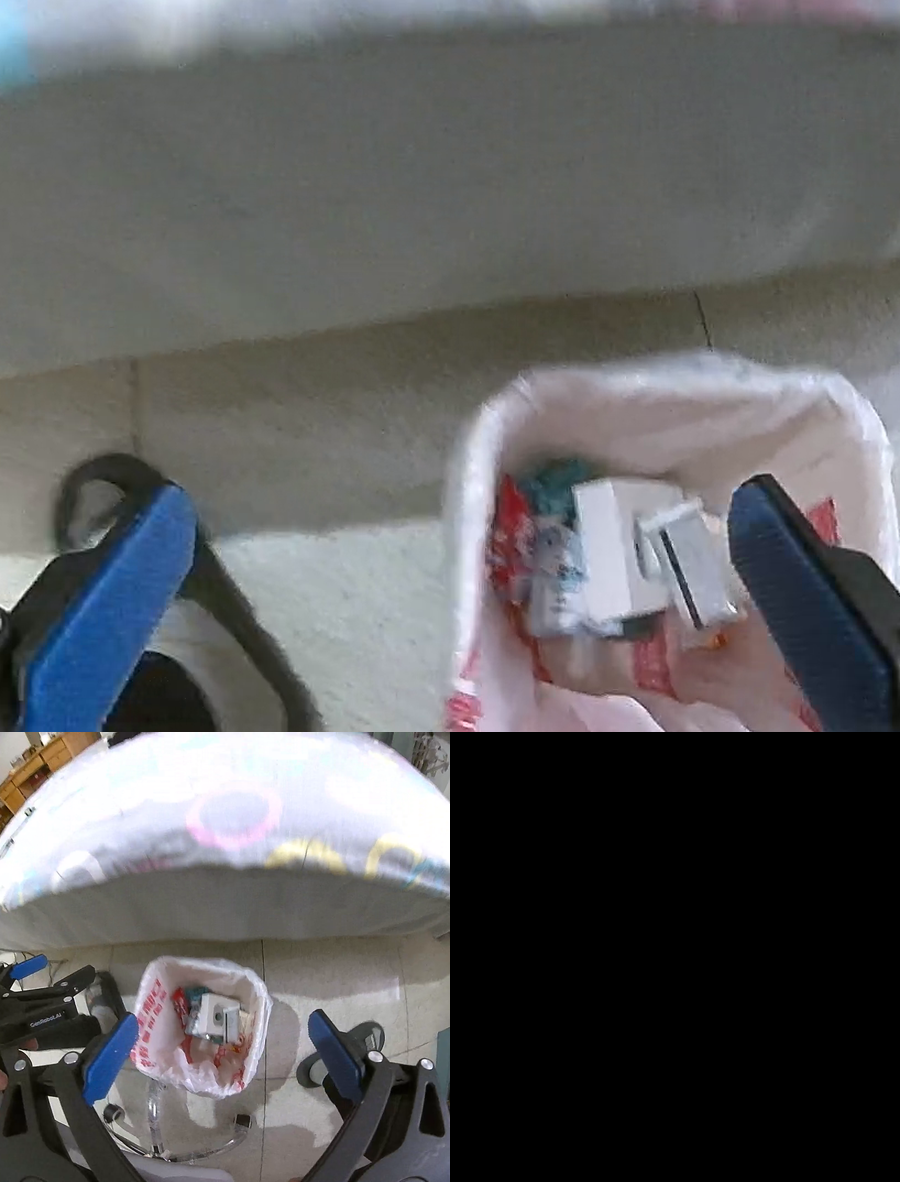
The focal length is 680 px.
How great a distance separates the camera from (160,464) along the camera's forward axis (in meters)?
0.516

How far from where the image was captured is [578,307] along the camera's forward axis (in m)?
0.558

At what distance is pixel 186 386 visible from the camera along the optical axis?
1.744 feet

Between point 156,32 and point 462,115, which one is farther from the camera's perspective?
point 462,115

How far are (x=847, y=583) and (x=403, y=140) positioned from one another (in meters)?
0.140

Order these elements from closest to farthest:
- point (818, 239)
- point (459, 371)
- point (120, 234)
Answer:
point (120, 234) → point (818, 239) → point (459, 371)

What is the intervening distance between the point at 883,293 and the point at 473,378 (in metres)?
0.418

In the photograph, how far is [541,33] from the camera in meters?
0.131

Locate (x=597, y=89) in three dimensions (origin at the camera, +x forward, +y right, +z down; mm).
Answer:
(155, 37, -68)

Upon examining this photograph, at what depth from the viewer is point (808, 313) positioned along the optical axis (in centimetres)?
56.1

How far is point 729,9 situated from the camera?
133 mm

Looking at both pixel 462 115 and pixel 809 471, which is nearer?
pixel 462 115

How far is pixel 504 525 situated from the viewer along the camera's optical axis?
0.419m

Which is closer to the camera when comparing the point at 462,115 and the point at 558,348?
the point at 462,115

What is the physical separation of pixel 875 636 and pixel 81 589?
4.12 inches

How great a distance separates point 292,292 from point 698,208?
0.546 feet

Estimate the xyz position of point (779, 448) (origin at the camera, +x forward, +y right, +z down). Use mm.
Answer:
(373, 198, 54)

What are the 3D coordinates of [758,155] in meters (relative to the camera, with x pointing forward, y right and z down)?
(0.203, 0.104, -0.069)

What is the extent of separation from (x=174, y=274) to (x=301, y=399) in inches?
12.26

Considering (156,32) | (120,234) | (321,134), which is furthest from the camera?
(120,234)

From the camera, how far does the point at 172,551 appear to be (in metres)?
0.105

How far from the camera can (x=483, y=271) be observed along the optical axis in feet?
0.941

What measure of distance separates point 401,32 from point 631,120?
0.078 metres
